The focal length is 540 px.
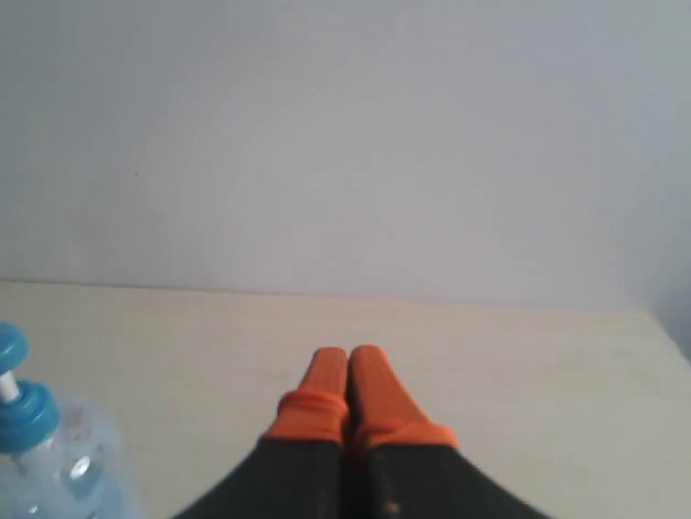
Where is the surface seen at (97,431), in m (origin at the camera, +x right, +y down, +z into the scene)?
(-0.140, 0.097, 0.311)

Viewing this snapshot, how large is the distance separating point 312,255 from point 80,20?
339mm

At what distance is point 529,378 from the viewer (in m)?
0.606

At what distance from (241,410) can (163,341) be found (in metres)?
0.138

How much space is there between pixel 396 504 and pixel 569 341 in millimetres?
655

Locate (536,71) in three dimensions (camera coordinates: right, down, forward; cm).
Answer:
(18.5, -18.2, 52.1)

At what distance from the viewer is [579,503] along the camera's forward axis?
0.486m

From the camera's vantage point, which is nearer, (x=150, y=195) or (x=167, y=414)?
(x=167, y=414)

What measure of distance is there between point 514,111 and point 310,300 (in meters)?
0.330

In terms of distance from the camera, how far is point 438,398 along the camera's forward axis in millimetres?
573

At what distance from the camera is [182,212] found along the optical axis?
0.622 meters

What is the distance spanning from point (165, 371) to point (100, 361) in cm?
7.2

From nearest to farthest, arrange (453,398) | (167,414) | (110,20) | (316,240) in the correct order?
(110,20) < (167,414) < (453,398) < (316,240)

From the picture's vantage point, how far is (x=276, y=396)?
56.2 centimetres

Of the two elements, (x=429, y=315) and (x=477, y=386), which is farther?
(x=429, y=315)

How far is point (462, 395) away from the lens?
0.579 metres

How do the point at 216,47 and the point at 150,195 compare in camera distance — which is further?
the point at 150,195

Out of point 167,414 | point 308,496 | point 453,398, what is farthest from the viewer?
point 453,398

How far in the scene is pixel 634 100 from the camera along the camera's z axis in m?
0.539

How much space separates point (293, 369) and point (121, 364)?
183 millimetres

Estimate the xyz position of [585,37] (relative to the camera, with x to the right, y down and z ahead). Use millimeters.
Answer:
(223, -207, 502)

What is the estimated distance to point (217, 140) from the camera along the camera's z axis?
1.857 feet

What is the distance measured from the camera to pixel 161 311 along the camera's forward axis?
2.158ft
